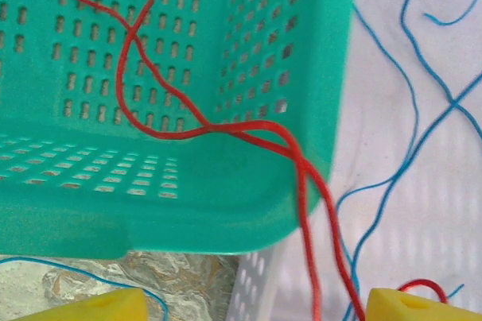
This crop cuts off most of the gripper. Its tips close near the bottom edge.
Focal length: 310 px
Q1. For the TCP to reach the teal basket near (63, 130), what translation is needed in the TCP frame?
A1. left by 108 millimetres, then up by 26 millimetres, then forward by 101 millimetres

Q2. Please say if the white basket near (440, 233) is on the left or right of the tool.
A2. right

Q3. Estimate how much forward motion is left before the fingertips come level with the white basket near (440, 233).
A3. roughly 137 millimetres

